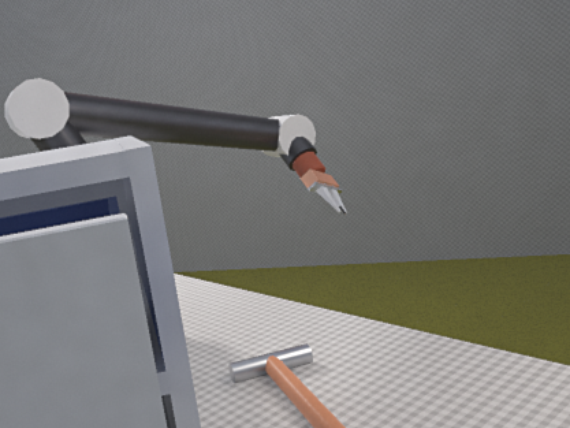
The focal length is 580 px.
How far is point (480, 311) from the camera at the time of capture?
102.57 inches

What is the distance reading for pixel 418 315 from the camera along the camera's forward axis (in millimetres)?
2626

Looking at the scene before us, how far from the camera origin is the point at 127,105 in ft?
3.085

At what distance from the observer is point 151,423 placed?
260 mm
